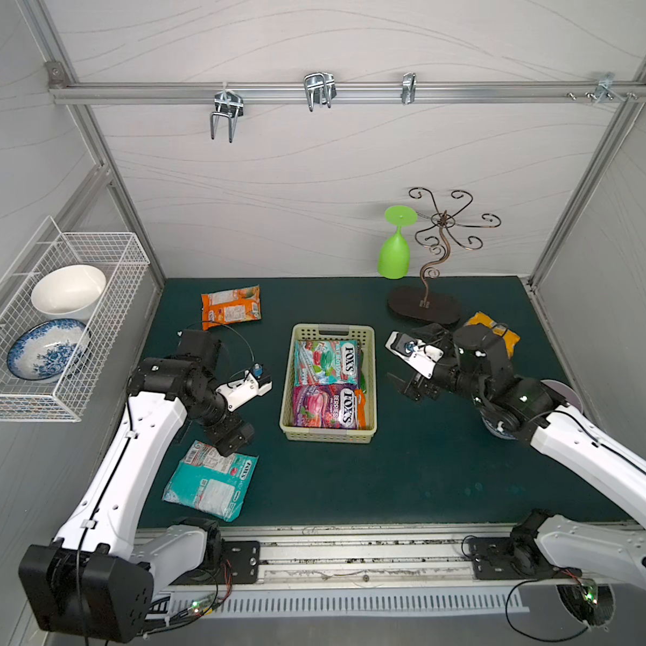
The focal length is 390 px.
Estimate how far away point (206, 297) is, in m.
1.18
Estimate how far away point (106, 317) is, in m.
0.67
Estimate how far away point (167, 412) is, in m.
0.49
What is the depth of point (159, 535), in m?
0.59
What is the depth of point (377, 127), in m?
0.92
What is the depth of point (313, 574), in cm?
73.8
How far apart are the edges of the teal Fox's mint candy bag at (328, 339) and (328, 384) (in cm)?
12.0
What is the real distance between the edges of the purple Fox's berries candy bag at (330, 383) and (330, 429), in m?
0.11
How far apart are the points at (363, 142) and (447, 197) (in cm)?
25.0
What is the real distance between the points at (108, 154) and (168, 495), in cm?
78.7
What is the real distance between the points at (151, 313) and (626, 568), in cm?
121.6
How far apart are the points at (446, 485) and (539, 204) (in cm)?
77.9
